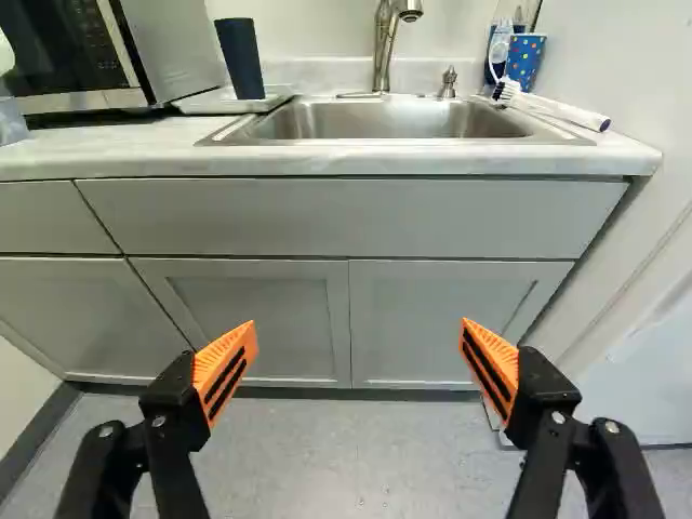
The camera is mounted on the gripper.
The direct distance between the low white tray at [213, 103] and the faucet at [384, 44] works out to 44 centimeters.
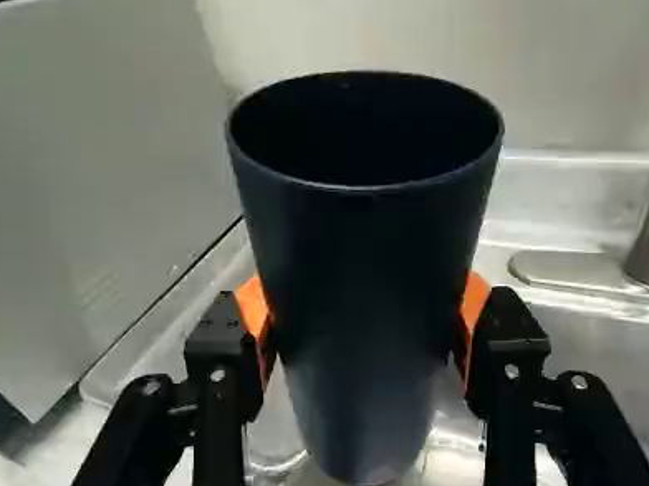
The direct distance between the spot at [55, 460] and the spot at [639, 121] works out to 63 centimeters.
